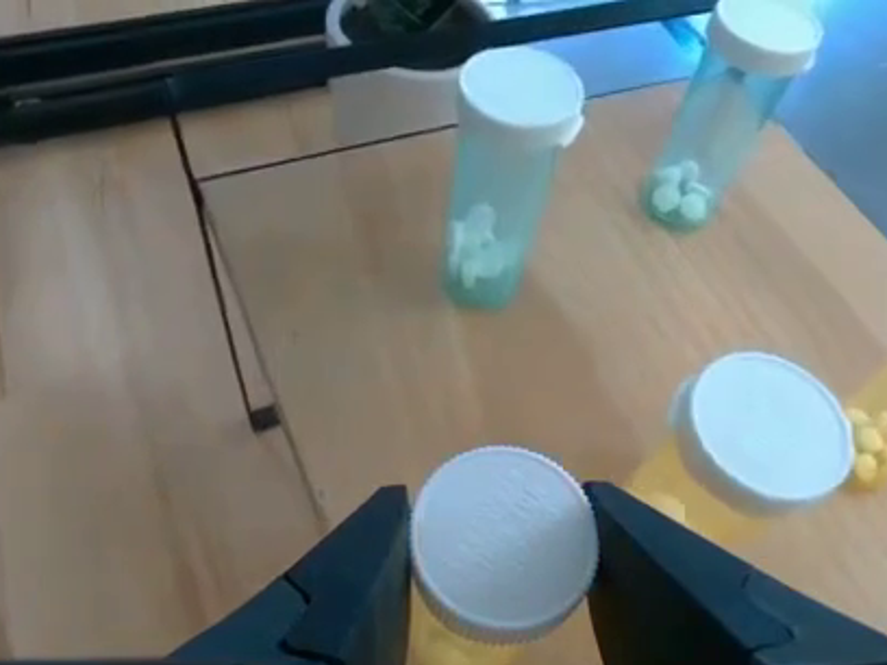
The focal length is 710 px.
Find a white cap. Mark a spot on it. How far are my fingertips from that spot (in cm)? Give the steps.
Where the fingertips would meet: at (506, 511), depth ≈ 10.9 cm
White cap: at (503, 529), depth ≈ 9.6 cm
Forward = object depth − fingertip depth = 9.6 − 10.9 = -1.3 cm
Right of the fingertips ≈ -0.2 cm
Down from the fingertips ≈ 0.0 cm
Distance = √(forward² + right² + down²) = √((-1.3)² + (-0.2)² + 0.0²) = 1.3 cm
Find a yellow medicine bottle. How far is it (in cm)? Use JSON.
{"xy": [751, 463], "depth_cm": 10.6}
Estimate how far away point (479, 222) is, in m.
0.173
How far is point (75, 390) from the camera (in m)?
0.330
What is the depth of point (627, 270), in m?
0.203
